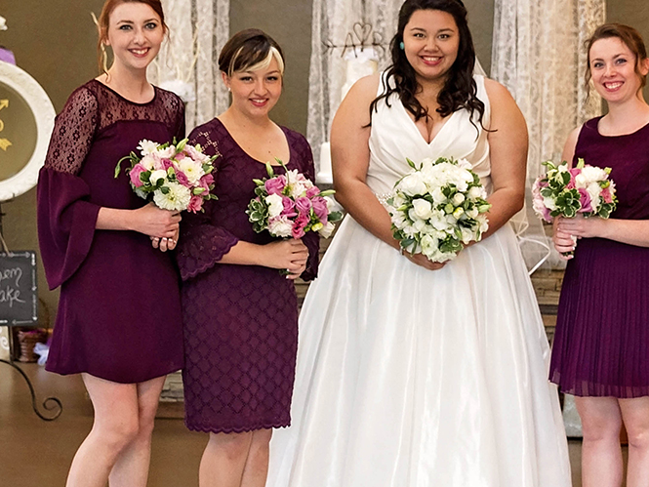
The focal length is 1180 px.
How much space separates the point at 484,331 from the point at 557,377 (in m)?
0.24

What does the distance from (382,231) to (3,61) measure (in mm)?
3142

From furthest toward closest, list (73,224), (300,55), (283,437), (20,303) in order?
(300,55), (20,303), (283,437), (73,224)

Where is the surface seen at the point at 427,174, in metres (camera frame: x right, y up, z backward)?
(0.27, 0.18, -3.07)

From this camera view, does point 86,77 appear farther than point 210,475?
Yes

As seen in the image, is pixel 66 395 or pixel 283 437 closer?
pixel 283 437

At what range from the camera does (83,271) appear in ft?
9.61

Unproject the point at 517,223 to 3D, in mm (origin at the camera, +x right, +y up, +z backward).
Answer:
(1008, 102, -6150)

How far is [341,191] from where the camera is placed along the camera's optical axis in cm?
337

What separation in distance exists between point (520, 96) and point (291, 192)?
357 centimetres

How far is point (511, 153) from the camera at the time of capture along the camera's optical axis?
3.34m

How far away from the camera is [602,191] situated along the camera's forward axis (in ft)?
10.2

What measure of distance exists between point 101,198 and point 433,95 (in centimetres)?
101

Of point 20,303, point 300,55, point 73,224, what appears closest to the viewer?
point 73,224

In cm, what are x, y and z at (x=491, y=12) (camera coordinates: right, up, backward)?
(98, 135, -691)

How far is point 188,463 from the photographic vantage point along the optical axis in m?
4.75

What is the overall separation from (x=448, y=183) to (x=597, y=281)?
0.53 m

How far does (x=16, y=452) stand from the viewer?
489 cm

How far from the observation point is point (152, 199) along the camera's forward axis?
2.92 m

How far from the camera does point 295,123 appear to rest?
7.19m

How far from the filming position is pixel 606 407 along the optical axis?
3.26 m

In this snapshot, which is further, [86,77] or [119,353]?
[86,77]

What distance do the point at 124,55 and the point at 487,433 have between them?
1.40 metres
